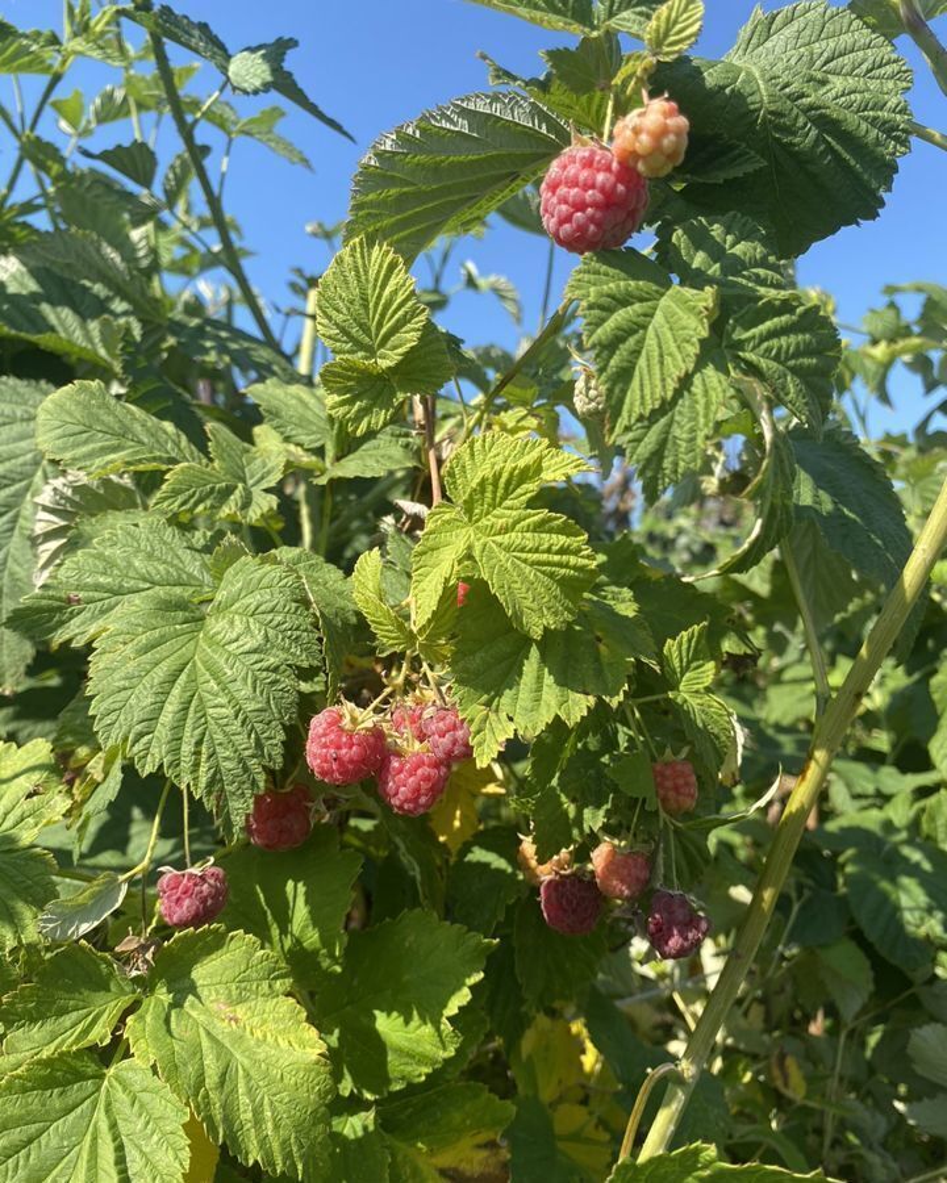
Estimate the serrated green leaf at (x=208, y=681)'s real width, not how big it looks in the image. Tell me briefly.
Answer: The serrated green leaf at (x=208, y=681): about 5.5 cm.
How long does the raspberry cluster at (x=395, y=759) measure from end to end? Tell me briefly.
Answer: Somewhere around 3.6 cm.
how wide would u say the ripe red raspberry at (x=592, y=200) is
Tell me briefly.
Answer: 2.2 cm or so.
